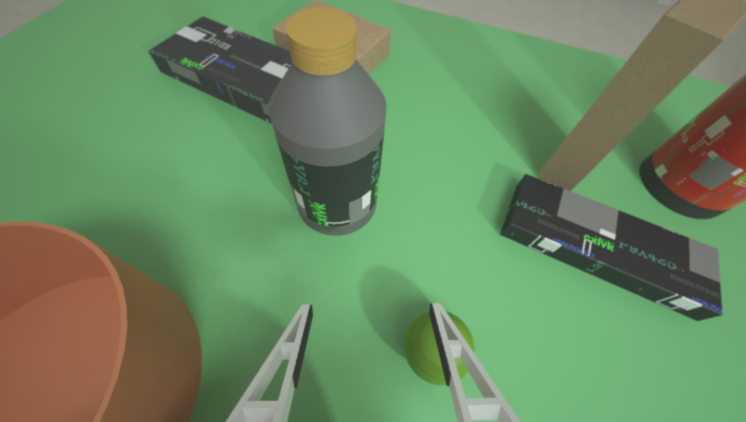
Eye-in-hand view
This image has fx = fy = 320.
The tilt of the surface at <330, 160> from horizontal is 90 deg.
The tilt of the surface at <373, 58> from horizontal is 90 deg.
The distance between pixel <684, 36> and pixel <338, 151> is 183 mm.
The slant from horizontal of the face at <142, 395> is 90 deg.
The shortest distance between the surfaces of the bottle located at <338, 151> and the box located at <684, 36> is 140 mm.
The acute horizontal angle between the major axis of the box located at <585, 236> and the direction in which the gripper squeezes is 28 deg.
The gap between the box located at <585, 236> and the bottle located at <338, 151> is 97 mm.
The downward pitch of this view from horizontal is 59 deg.
